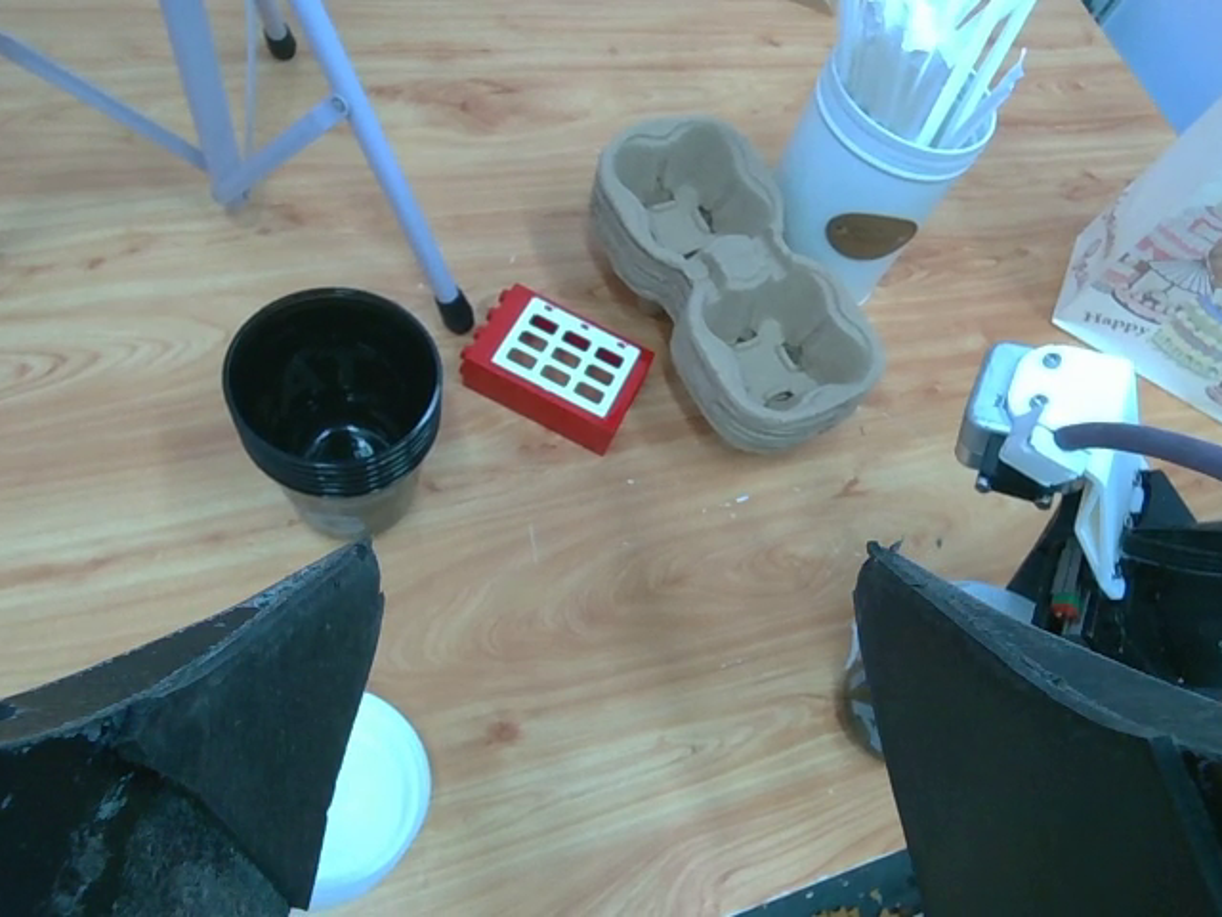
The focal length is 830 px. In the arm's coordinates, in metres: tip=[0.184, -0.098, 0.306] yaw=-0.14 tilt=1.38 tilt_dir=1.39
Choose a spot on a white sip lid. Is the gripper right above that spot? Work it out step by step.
White sip lid: pixel (382, 782)
Spot straight below the gripper: (497, 778)
Offset right in the picture ≈ -0.053 m
Offset up in the picture ≈ -0.008 m
Picture right, in the arm's axes = (cos(yaw), sin(yaw)) = (cos(-0.14), sin(-0.14)) = (0.990, -0.140)
Picture up, in the arm's axes = (-sin(yaw), cos(yaw)) = (0.140, 0.990)
Move = offset right · picture right + offset up · picture up = -0.053 · (0.990, -0.140) + (-0.008) · (0.140, 0.990) = (-0.054, 0.000) m
New position = tip + move = (0.184, -0.098) + (-0.054, 0.000) = (0.130, -0.098) m
Distance to move = √((-0.054)² + 0.000²) = 0.054 m
Lined up (within 0.02 m)? 0.054 ≥ 0.02, so no
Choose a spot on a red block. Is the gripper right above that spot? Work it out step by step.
Red block: pixel (547, 362)
Spot straight below the gripper: (497, 778)
Offset right in the picture ≈ 0.009 m
Offset up in the picture ≈ 0.224 m
Picture right, in the arm's axes = (cos(yaw), sin(yaw)) = (cos(-0.14), sin(-0.14)) = (0.990, -0.140)
Picture up, in the arm's axes = (-sin(yaw), cos(yaw)) = (0.140, 0.990)
Move = offset right · picture right + offset up · picture up = 0.009 · (0.990, -0.140) + 0.224 · (0.140, 0.990) = (0.040, 0.221) m
New position = tip + move = (0.184, -0.098) + (0.040, 0.221) = (0.224, 0.123) m
Distance to move = √(0.040² + 0.221²) = 0.225 m
Lined up (within 0.02 m)? 0.225 ≥ 0.02, so no
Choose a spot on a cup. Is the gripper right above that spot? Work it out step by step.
Cup: pixel (333, 363)
Spot straight below the gripper: (497, 778)
Offset right in the picture ≈ -0.098 m
Offset up in the picture ≈ 0.174 m
Picture right, in the arm's axes = (cos(yaw), sin(yaw)) = (cos(-0.14), sin(-0.14)) = (0.990, -0.140)
Picture up, in the arm's axes = (-sin(yaw), cos(yaw)) = (0.140, 0.990)
Move = offset right · picture right + offset up · picture up = -0.098 · (0.990, -0.140) + 0.174 · (0.140, 0.990) = (-0.073, 0.186) m
New position = tip + move = (0.184, -0.098) + (-0.073, 0.186) = (0.111, 0.088) m
Distance to move = √((-0.073)² + 0.186²) = 0.200 m
Lined up (within 0.02 m)? 0.200 ≥ 0.02, so no
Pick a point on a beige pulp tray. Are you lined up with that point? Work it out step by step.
Beige pulp tray: pixel (776, 344)
Spot straight below the gripper: (497, 778)
Offset right in the picture ≈ 0.149 m
Offset up in the picture ≈ 0.253 m
Picture right, in the arm's axes = (cos(yaw), sin(yaw)) = (cos(-0.14), sin(-0.14)) = (0.990, -0.140)
Picture up, in the arm's axes = (-sin(yaw), cos(yaw)) = (0.140, 0.990)
Move = offset right · picture right + offset up · picture up = 0.149 · (0.990, -0.140) + 0.253 · (0.140, 0.990) = (0.183, 0.230) m
New position = tip + move = (0.184, -0.098) + (0.183, 0.230) = (0.367, 0.132) m
Distance to move = √(0.183² + 0.230²) = 0.294 m
Lined up (within 0.02 m)? 0.294 ≥ 0.02, so no
